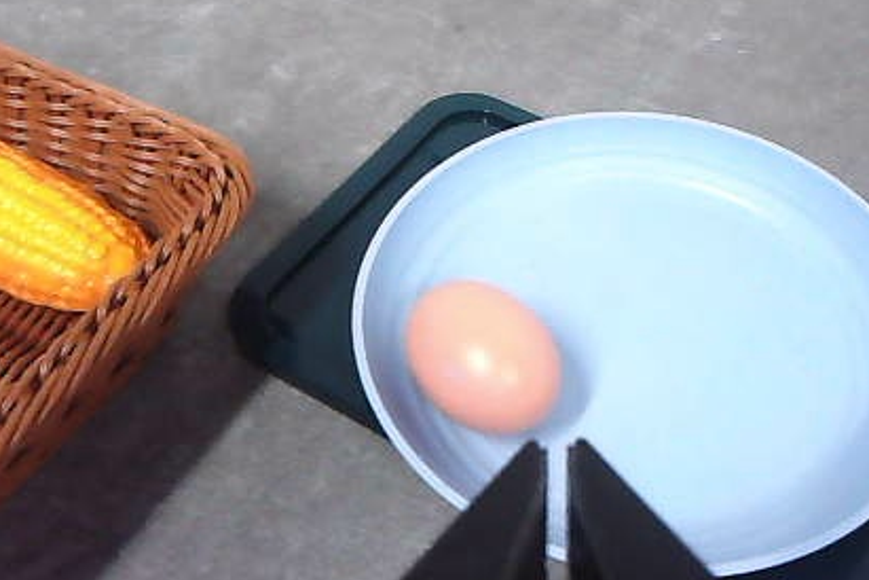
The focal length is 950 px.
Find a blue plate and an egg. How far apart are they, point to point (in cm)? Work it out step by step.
Blue plate: at (743, 320), depth ≈ 35.0 cm
Egg: at (485, 363), depth ≈ 29.0 cm
Difference across the image ≈ 9.0 cm
Depth difference = 35.0 - 29.0 = 6.0 cm
Total distance = √(difference across the image² + depth difference²) = √(9.0² + 6.0²) = 10.8 cm
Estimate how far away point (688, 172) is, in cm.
39.0
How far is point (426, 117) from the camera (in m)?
0.42
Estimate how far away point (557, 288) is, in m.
0.36
